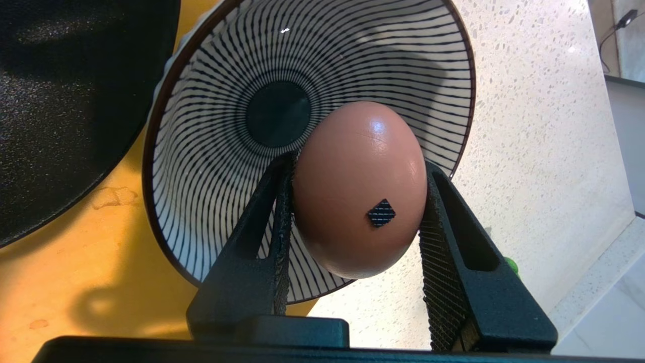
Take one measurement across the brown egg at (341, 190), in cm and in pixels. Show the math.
Physical size ≈ 4.1 cm
Opposite edges: (293, 193), (426, 186)
Size in pixels = √((426 - 293)² + (193 - 186)²) = 133 px
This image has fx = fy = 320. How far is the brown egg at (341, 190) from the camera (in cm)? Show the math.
Depth = focal length · physical size / size in pixels = 320 · 4.1 / 133 = 9.9 cm
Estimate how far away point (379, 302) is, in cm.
29.6
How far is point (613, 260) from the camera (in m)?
0.618
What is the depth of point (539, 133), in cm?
28.4
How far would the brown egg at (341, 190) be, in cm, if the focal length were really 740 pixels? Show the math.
Depth = focal length · physical size / size in pixels = 740 · 4.1 / 133 = 22.8 cm
